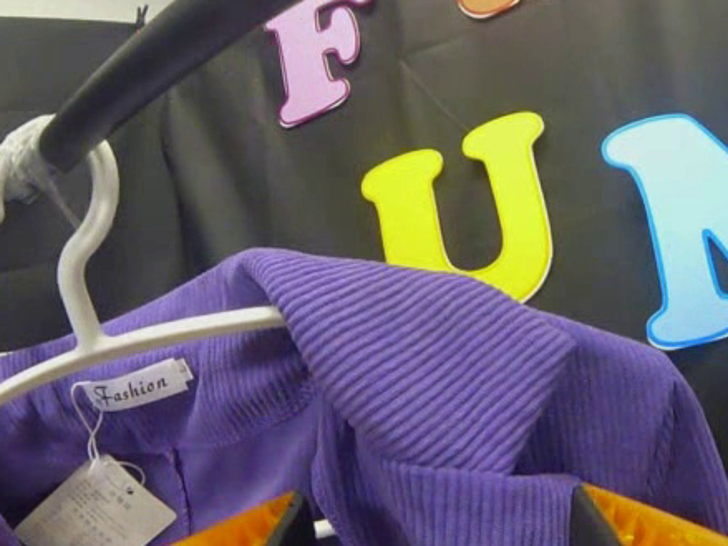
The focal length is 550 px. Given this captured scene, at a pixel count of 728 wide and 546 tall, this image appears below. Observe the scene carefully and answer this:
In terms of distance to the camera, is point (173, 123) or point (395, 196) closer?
point (395, 196)

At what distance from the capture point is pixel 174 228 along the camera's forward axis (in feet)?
3.63

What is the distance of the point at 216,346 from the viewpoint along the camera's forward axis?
0.18 m

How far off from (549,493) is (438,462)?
33mm

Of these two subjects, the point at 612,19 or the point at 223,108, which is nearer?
the point at 612,19

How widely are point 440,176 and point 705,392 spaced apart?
522 millimetres

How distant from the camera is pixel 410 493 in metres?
0.12

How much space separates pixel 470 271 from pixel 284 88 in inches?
22.55

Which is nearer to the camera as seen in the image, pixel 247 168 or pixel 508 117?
pixel 508 117

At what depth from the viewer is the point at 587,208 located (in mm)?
654

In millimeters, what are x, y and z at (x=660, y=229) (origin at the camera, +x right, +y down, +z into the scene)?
(372, -60, 590)

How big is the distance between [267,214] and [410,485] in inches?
36.08

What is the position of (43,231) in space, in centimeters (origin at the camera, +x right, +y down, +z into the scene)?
(-79.7, -10.6, 113.7)

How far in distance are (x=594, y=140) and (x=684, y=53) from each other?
0.20m

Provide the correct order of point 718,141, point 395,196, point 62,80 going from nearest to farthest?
point 718,141
point 395,196
point 62,80

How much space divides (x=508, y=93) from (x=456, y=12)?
21.1cm

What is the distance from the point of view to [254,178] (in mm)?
1021

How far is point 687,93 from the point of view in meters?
0.56

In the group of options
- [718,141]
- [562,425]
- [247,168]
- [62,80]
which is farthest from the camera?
[62,80]

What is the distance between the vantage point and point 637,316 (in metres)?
0.61

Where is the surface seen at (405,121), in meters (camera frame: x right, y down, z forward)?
(0.064, -0.281, 0.835)

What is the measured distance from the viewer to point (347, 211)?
0.90 metres

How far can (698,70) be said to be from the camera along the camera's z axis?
552 millimetres
